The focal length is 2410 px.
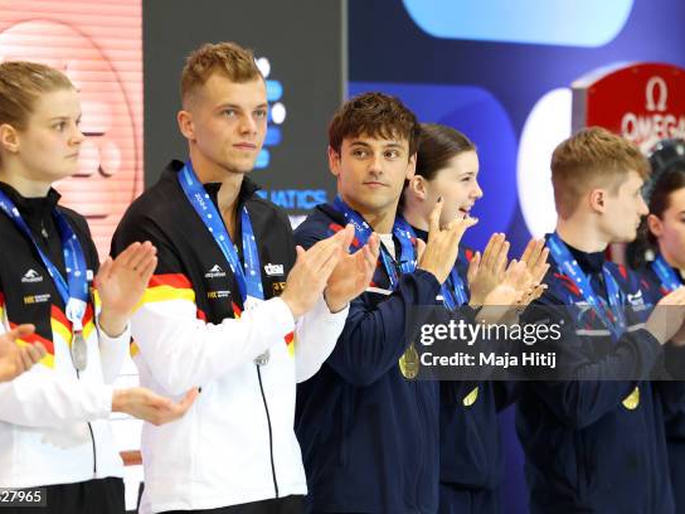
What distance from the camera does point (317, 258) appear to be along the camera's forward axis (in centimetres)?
646

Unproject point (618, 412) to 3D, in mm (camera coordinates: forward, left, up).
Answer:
(8925, -1022, -575)

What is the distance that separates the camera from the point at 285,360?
21.9 feet

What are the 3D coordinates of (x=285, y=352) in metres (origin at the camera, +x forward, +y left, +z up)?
(6.68, 0.16, -0.26)

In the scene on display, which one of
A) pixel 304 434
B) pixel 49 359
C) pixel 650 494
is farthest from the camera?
pixel 650 494

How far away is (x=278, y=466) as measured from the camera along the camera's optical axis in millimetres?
6414

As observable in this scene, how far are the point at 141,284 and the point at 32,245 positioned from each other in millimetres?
292

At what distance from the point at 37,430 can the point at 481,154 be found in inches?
288

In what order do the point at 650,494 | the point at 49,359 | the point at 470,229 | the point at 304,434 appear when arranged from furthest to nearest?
the point at 470,229
the point at 650,494
the point at 304,434
the point at 49,359

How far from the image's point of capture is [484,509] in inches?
342

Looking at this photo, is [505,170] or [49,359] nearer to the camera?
[49,359]

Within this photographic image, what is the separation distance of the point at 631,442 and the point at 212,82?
2801 millimetres

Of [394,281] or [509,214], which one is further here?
[509,214]

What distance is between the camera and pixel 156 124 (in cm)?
924

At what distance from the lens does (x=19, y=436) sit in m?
5.83

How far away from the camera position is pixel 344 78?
10.0 meters

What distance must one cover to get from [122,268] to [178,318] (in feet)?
0.69

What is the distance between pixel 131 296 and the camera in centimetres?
613

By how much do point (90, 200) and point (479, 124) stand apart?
4322 mm

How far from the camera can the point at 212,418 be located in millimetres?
6300

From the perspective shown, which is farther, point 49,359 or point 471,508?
point 471,508

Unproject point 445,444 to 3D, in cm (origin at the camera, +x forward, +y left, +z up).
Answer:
(842, -36, -65)

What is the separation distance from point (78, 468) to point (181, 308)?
0.53 meters
